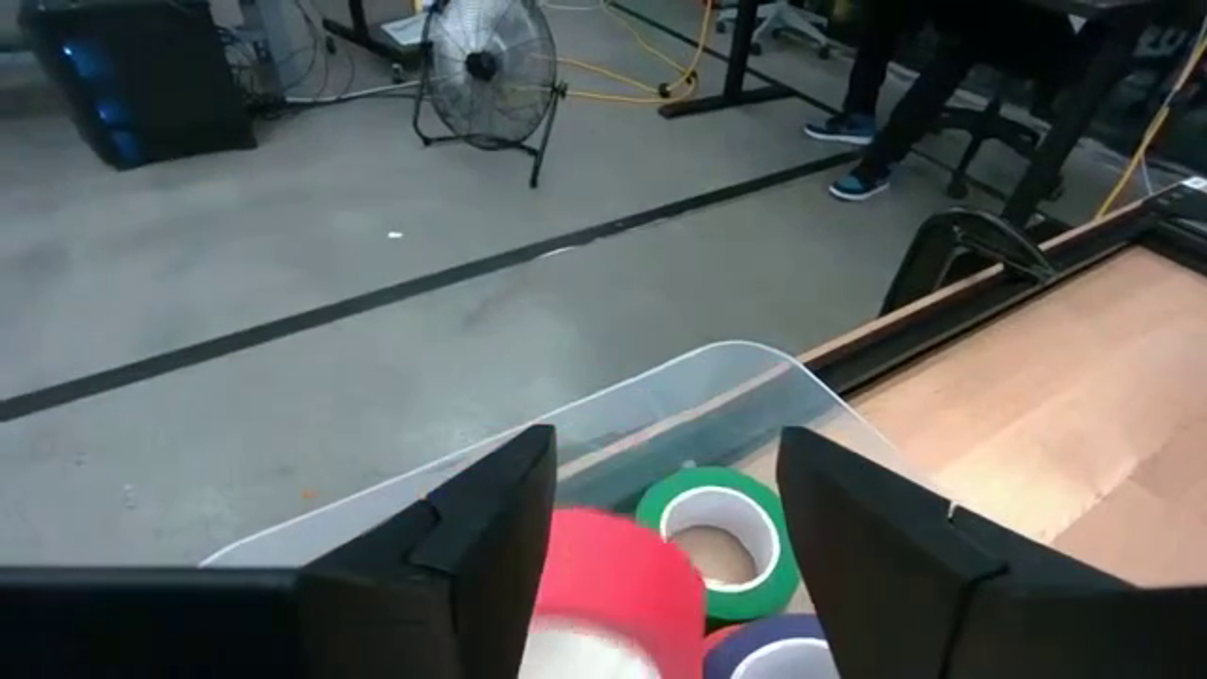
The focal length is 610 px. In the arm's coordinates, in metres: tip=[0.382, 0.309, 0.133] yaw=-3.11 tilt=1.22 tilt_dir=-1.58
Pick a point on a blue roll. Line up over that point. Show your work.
Blue roll: pixel (777, 649)
Where the gripper would land: (615, 661)
Error right in the image: about 0.047 m
Error up in the image: about 0.006 m
Image right, in the arm's axes = (cos(yaw), sin(yaw)) = (cos(-3.11), sin(-3.11)) = (-1.000, -0.032)
Image up, in the arm's axes = (-sin(yaw), cos(yaw)) = (0.032, -1.000)
Move = error right * image right + error up * image up = 0.047 * (-1.000, -0.032) + 0.006 * (0.032, -1.000) = (-0.047, -0.008) m
Goal = tip + move = (0.382, 0.309) + (-0.047, -0.008) = (0.335, 0.301) m
Distance to move = sqrt((-0.047)^2 + (-0.008)^2) = 0.048 m
Already lined up (within 0.02 m)? 0.048 >= 0.02, so no
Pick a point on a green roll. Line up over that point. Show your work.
Green roll: pixel (706, 496)
Where the gripper would land: (615, 661)
Error right in the image: about 0.037 m
Error up in the image: about 0.070 m
Image right, in the arm's axes = (cos(yaw), sin(yaw)) = (cos(-3.11), sin(-3.11)) = (-1.000, -0.032)
Image up, in the arm's axes = (-sin(yaw), cos(yaw)) = (0.032, -1.000)
Move = error right * image right + error up * image up = 0.037 * (-1.000, -0.032) + 0.070 * (0.032, -1.000) = (-0.035, -0.071) m
Goal = tip + move = (0.382, 0.309) + (-0.035, -0.071) = (0.347, 0.238) m
Distance to move = sqrt((-0.035)^2 + (-0.071)^2) = 0.079 m
Already lined up (within 0.02 m)? 0.079 >= 0.02, so no
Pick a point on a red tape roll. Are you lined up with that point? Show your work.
Red tape roll: pixel (623, 585)
Where the gripper would land: (615, 661)
Error right in the image: about 0.000 m
Error up in the image: about 0.015 m
Image right, in the arm's axes = (cos(yaw), sin(yaw)) = (cos(-3.11), sin(-3.11)) = (-1.000, -0.032)
Image up, in the arm's axes = (-sin(yaw), cos(yaw)) = (0.032, -1.000)
Move = error right * image right + error up * image up = 0.000 * (-1.000, -0.032) + 0.015 * (0.032, -1.000) = (0.000, -0.015) m
Goal = tip + move = (0.382, 0.309) + (0.000, -0.015) = (0.382, 0.294) m
Distance to move = sqrt(0.000^2 + (-0.015)^2) = 0.015 m
Lined up (within 0.02 m)? 0.015 < 0.02, so yes
